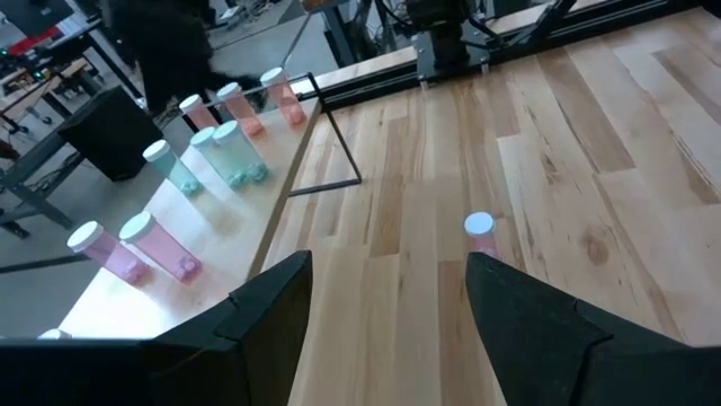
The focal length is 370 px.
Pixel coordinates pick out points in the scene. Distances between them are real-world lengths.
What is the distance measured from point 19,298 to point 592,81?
323.1 cm

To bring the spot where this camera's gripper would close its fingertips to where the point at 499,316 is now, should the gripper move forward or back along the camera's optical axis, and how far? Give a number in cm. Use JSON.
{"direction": "back", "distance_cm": 2.3}

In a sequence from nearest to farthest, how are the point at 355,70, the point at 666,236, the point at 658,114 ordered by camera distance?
the point at 666,236 → the point at 658,114 → the point at 355,70

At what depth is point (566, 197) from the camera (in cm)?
40.3

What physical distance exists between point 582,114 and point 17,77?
431.4 centimetres

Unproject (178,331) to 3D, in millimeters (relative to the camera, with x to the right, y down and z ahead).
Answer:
(-31, 21, 61)

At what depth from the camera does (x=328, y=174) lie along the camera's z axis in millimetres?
602

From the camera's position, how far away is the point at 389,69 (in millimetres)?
742

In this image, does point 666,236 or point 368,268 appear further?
point 368,268

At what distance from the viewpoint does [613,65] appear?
525mm

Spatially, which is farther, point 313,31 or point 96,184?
point 313,31

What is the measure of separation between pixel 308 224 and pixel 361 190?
0.304 feet

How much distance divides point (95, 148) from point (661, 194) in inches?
139.22

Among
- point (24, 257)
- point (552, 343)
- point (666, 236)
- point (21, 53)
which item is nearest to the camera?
point (552, 343)

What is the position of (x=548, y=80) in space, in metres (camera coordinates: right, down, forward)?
(0.285, -0.193, 0.558)

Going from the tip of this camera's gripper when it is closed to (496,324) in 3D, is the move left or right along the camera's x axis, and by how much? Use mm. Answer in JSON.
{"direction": "right", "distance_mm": 22}

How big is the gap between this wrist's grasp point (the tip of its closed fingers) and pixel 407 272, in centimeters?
31.2

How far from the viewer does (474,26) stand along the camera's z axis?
63.0cm

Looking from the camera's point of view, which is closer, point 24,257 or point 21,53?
point 24,257

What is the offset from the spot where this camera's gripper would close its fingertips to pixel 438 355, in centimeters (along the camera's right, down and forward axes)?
(6.1, 12.1, 22.9)

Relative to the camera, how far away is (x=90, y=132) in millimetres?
2793

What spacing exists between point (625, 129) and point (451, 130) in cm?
22.1

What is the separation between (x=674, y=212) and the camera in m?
0.347

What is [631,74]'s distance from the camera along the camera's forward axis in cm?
49.8

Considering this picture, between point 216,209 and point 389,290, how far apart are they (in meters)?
0.202

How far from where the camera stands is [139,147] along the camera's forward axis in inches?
123.20

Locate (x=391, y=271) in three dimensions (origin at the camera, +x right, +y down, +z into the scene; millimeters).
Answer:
(33, 76, 423)
